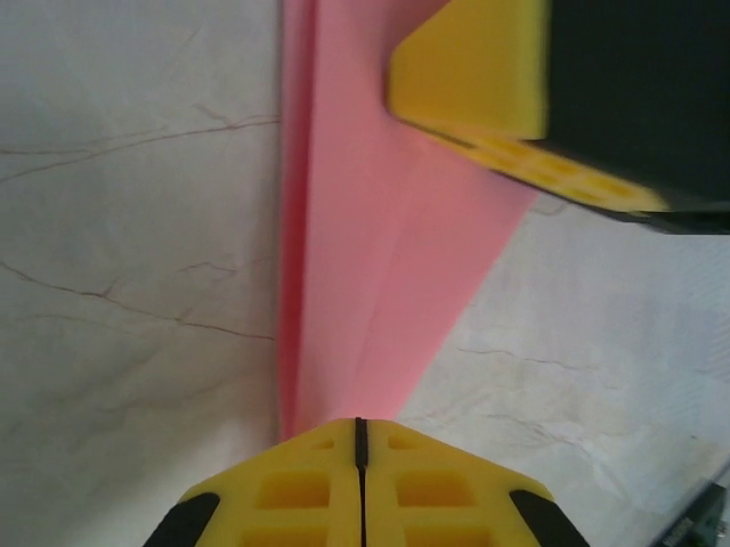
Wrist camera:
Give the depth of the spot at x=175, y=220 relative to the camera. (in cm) 8.5
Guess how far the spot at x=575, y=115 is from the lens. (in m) 0.077
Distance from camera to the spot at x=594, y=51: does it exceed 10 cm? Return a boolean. false
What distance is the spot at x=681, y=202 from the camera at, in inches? 3.2
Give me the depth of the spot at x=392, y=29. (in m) 0.106
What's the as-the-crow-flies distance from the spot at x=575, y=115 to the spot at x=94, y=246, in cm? 8.7
